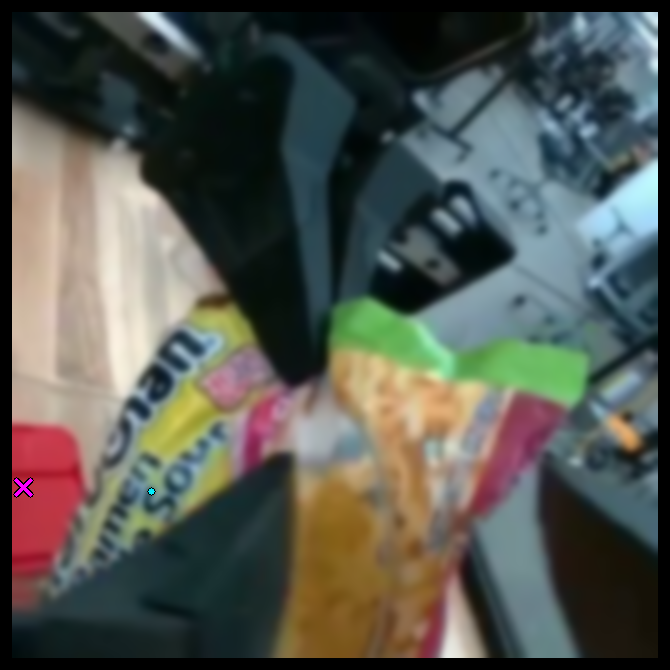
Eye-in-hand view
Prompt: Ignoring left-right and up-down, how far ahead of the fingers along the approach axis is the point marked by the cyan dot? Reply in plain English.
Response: 3.6 cm forward.

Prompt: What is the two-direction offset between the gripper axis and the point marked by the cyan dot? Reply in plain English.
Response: Slide 5.9 cm to the left and 2.3 cm down.

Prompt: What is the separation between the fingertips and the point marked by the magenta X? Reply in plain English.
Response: 21.6 cm.

